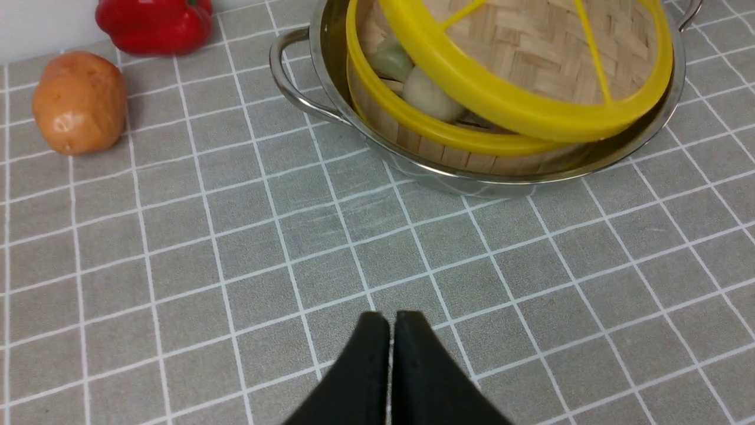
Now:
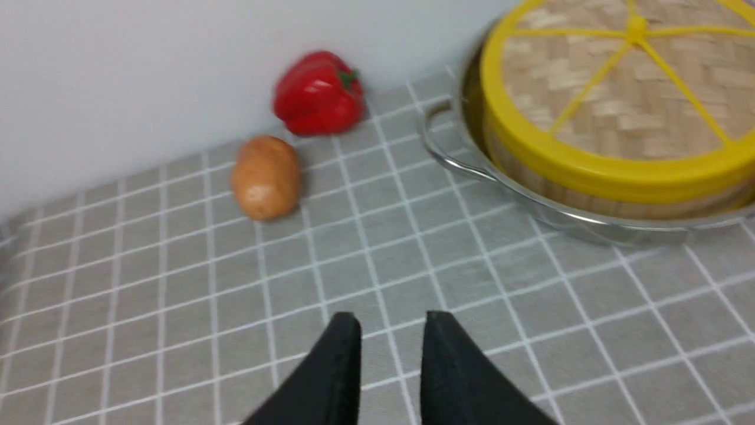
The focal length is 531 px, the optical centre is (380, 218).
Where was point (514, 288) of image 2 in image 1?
[361, 237]
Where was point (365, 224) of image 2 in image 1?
[204, 164]
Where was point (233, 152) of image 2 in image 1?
[41, 69]
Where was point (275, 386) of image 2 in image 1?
[86, 348]
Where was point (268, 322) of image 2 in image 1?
[77, 277]
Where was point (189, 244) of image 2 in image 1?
out of view
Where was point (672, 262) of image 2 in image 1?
[514, 213]
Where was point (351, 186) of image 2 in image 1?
[191, 118]
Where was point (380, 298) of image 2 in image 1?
[215, 249]
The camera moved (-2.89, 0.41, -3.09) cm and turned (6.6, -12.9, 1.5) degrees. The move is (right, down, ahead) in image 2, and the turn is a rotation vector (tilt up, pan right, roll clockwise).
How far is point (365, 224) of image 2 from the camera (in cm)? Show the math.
In image 1: (204, 164)
Lens distortion: small
Corrected for the turn = (204, 164) rotated by (-6.6, 12.9, -1.5) degrees = (330, 230)
Disparity in x = 330 - 365 = -35 px
Pixels from centre = 330 - 380 = -50 px
Depth = (focal length * move right - pixels from centre * move ahead) / disparity = (531 * (-2.89) - (-50) * (-3.09)) / (-35) = (-1534.59 - 154.5) / (-35) = -1689.09 / (-35) = 48.3 cm
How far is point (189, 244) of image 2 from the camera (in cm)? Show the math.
In image 1: out of view, so can't triangulate
Depth by eye ~ 50.5 cm
